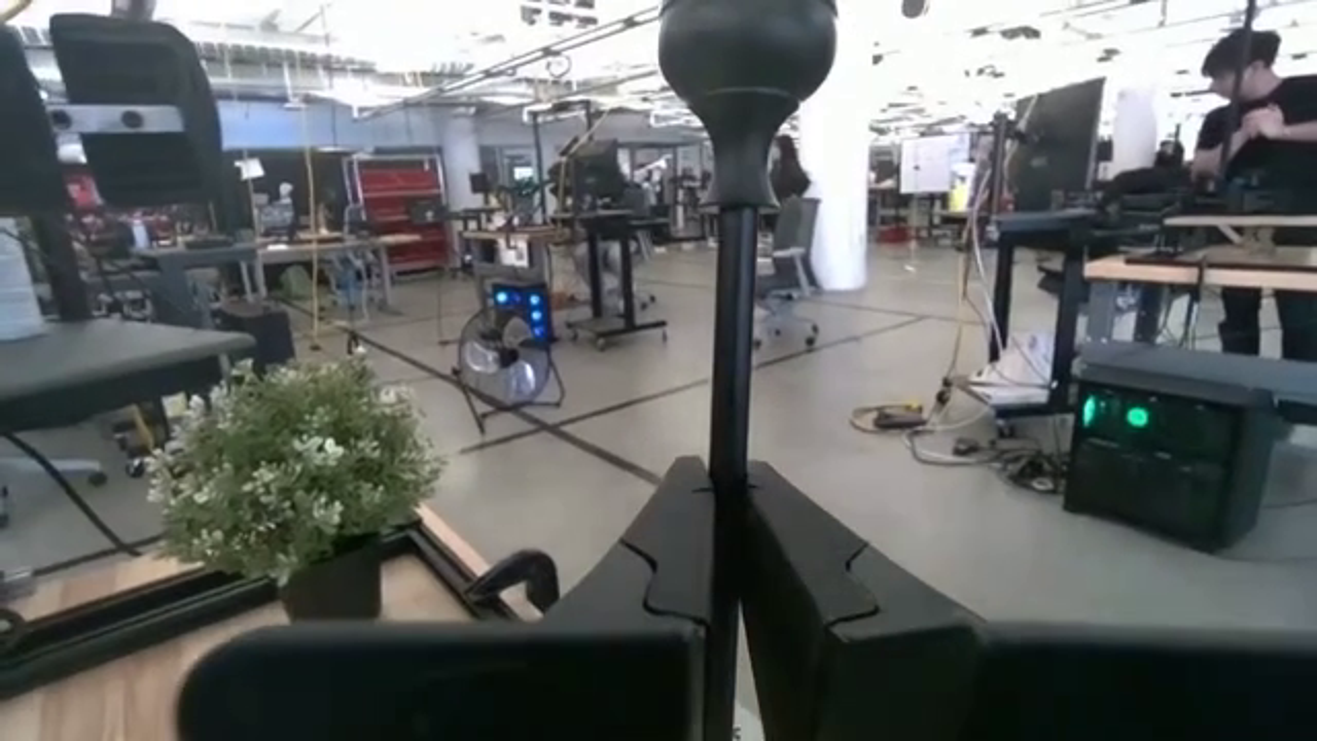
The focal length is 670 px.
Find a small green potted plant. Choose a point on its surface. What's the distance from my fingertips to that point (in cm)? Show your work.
Where the fingertips would meet: pixel (723, 487), depth ≈ 10.9 cm
Small green potted plant: pixel (295, 470), depth ≈ 43.2 cm
Ahead = object depth - fingertip depth = 43.2 - 10.9 = 32.3 cm
Right of the fingertips ≈ -24.6 cm
Down from the fingertips ≈ 4.4 cm
Total distance = √(ahead² + right² + down²) = √(32.3² + (-24.6)² + 4.4²) = 40.8 cm
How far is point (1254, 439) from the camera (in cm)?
182.3
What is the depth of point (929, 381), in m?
3.461
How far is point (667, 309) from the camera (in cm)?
526.6
